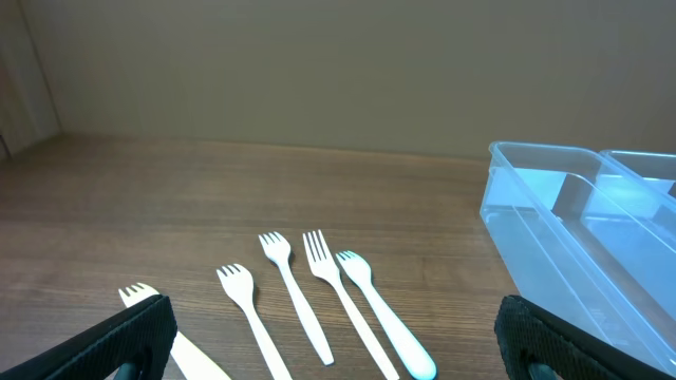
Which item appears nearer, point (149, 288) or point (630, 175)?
point (149, 288)

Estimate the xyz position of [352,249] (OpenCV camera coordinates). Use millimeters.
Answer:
(15, 66, 385)

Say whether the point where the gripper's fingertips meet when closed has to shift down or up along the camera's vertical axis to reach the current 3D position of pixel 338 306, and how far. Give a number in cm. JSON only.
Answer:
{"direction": "down", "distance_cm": 7.2}

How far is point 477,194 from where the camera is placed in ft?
1.659

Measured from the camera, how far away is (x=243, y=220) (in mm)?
422

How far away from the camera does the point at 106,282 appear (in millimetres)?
322

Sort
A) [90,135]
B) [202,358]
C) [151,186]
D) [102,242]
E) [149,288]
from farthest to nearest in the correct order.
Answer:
[90,135] → [151,186] → [102,242] → [149,288] → [202,358]

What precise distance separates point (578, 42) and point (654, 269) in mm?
354

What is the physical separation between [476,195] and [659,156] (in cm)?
21.6

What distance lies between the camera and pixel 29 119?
569mm

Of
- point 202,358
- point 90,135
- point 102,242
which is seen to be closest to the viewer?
point 202,358

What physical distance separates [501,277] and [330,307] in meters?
0.185

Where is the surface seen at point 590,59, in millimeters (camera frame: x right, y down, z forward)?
(393, -205, 528)

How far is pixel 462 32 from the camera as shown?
521 mm

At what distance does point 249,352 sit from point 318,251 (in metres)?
0.132

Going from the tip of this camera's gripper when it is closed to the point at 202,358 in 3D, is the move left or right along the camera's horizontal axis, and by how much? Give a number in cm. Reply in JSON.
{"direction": "left", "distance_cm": 10.1}

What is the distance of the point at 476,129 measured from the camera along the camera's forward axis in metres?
0.597

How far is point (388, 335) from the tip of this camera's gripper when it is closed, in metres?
0.214

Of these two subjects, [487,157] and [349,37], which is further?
[487,157]

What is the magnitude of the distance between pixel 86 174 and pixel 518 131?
69.4 cm

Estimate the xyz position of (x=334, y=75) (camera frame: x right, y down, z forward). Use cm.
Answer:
(-0.7, -19.1, 56.6)

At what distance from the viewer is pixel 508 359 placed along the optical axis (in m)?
0.090

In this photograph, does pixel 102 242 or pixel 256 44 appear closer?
pixel 102 242

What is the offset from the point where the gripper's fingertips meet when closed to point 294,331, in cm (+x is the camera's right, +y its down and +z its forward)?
(-3.7, 8.5, 19.2)

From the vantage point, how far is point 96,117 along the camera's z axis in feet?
2.046

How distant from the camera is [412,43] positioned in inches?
21.04

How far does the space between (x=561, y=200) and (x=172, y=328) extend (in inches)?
19.52
